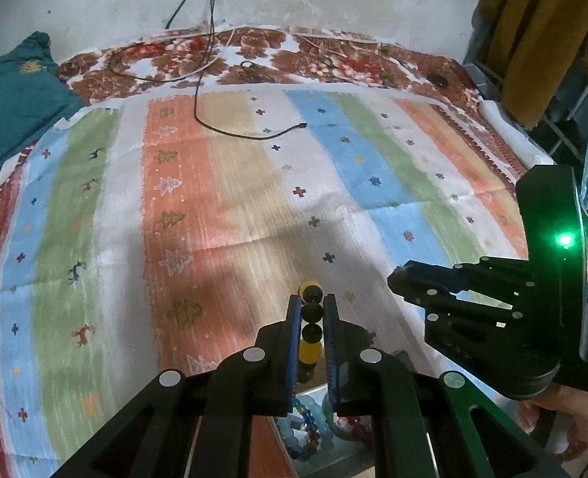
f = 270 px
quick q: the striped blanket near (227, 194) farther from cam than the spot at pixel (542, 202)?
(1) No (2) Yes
2
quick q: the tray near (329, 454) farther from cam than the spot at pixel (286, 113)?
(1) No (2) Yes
1
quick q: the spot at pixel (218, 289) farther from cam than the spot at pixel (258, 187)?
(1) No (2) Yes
1
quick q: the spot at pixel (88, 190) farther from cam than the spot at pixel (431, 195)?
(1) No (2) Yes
1
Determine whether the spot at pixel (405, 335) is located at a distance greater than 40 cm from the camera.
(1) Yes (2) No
2
